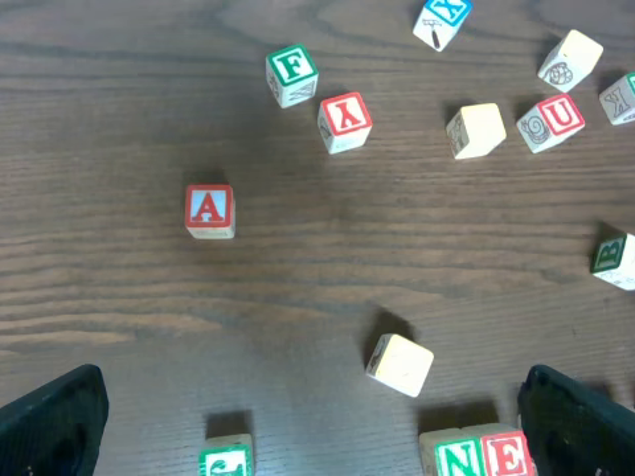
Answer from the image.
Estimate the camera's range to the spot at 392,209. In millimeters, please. 330 mm
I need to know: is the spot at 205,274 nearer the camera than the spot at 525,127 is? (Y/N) Y
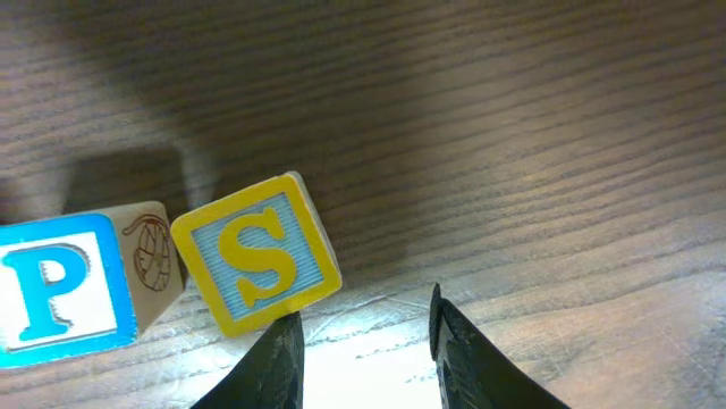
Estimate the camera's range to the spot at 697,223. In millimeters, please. 130 mm
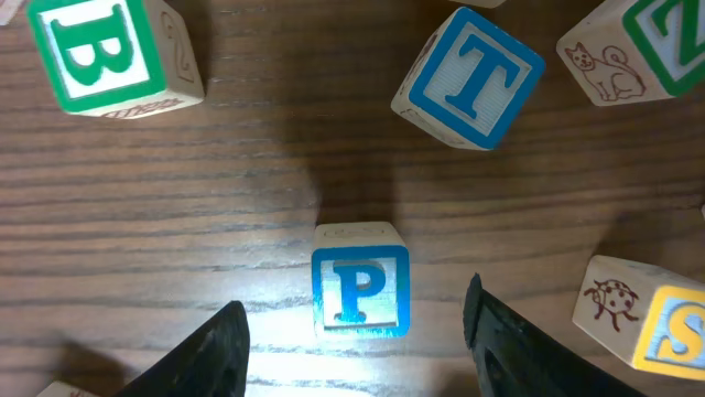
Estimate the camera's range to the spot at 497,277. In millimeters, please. 142 mm
